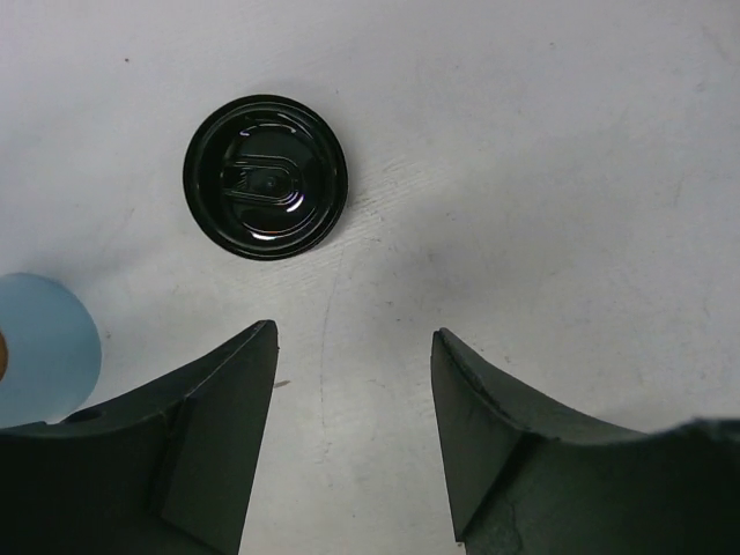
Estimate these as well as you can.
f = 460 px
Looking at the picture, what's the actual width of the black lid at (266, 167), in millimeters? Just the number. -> 89
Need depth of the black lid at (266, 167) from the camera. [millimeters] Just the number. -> 261
